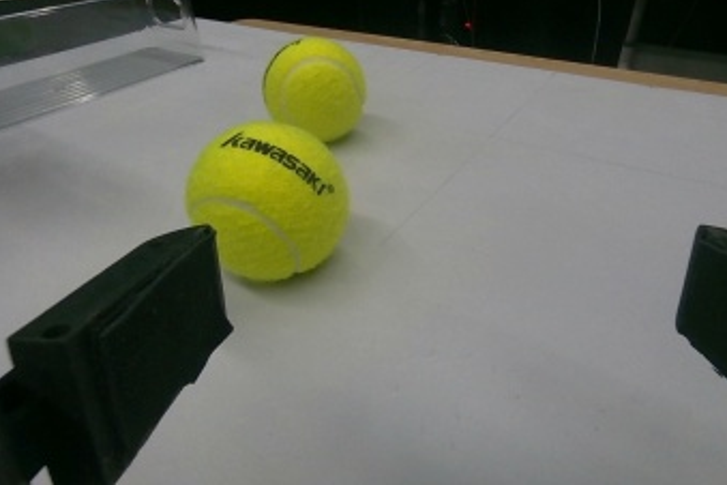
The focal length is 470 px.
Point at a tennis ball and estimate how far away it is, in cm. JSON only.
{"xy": [269, 189], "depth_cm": 17.0}
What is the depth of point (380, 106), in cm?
36.4
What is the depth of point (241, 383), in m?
0.17
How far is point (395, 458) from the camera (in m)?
0.14
